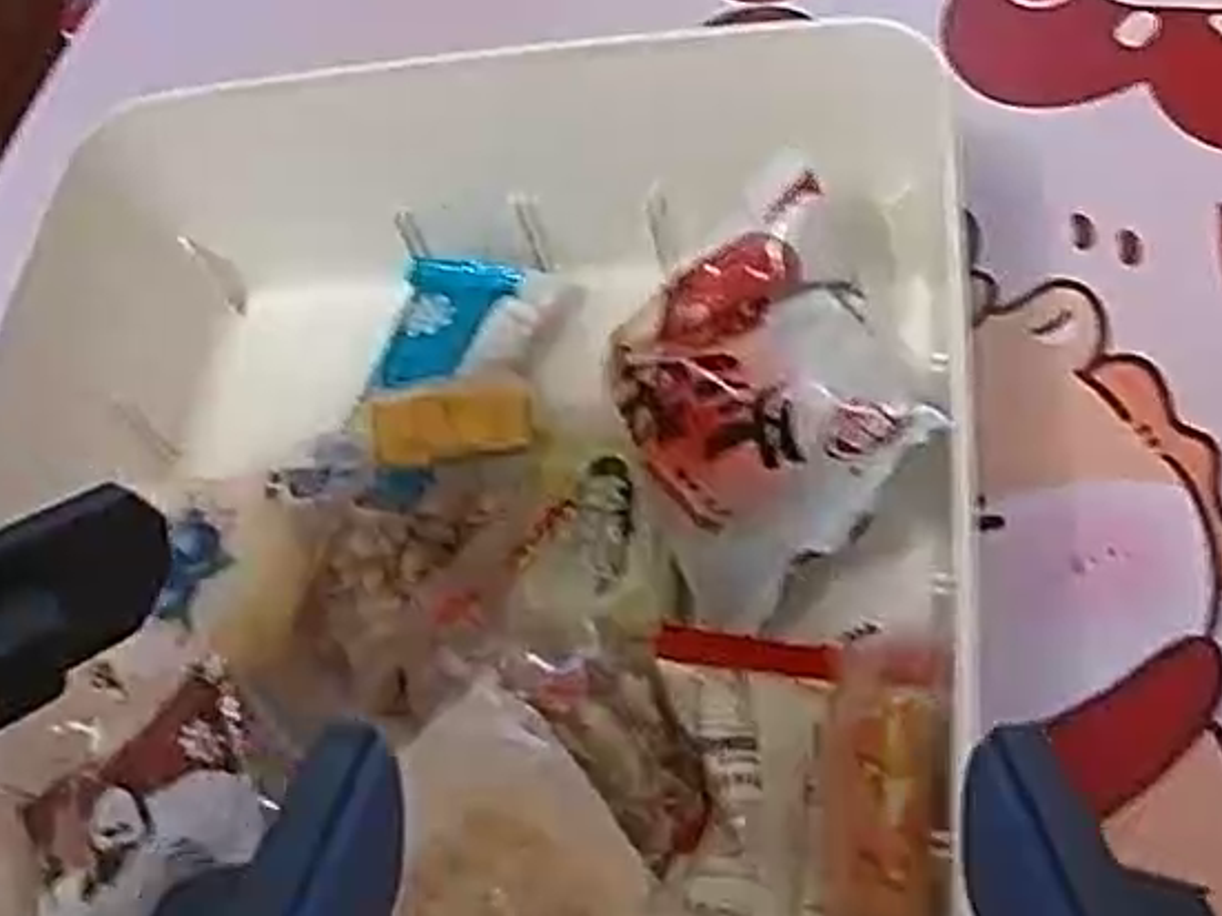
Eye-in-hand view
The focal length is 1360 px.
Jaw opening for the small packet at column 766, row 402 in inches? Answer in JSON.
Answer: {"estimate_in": 2.4}
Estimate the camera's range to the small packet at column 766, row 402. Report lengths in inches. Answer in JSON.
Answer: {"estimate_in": 11.4}
